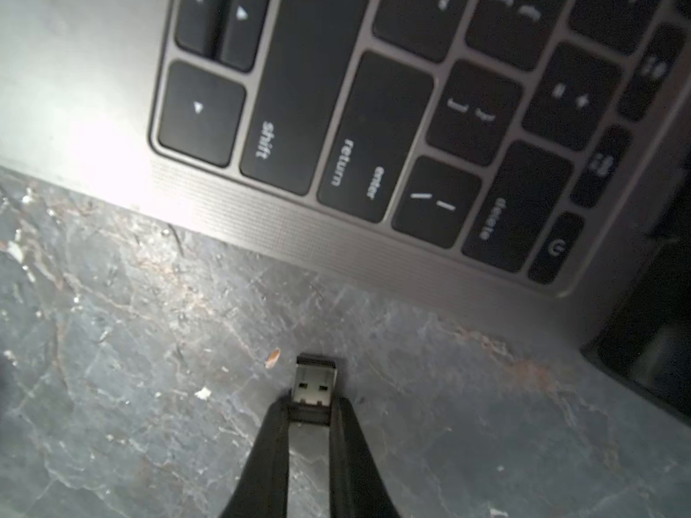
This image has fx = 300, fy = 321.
Of the return key near column 355, row 146 and the receiver near column 315, row 385, the one sitting further away is the receiver.
Of the spot at column 514, row 358 and the laptop near column 21, row 86, the one sitting further away is the spot at column 514, row 358.
The spot at column 63, row 390 lies at roughly 84 mm from the camera.
In this photo, of the spot at column 150, row 337 and the spot at column 179, row 40, the one closer to the camera is the spot at column 179, row 40.
From the spot at column 514, row 358 to the laptop near column 21, row 86 it is 148 mm.
Relative to the camera, the spot at column 423, row 107 sits at a depth of 69 mm.
